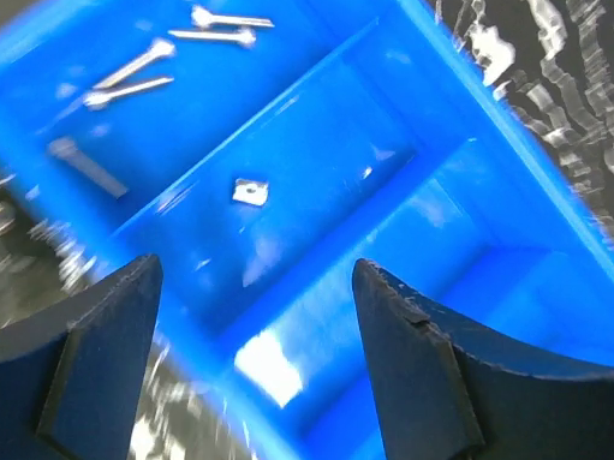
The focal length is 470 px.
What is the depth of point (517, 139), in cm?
23.5
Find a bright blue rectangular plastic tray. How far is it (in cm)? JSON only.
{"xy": [393, 162], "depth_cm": 30.7}
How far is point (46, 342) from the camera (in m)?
0.077
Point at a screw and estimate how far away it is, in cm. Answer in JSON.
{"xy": [203, 18], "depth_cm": 28.0}
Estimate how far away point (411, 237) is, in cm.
30.6
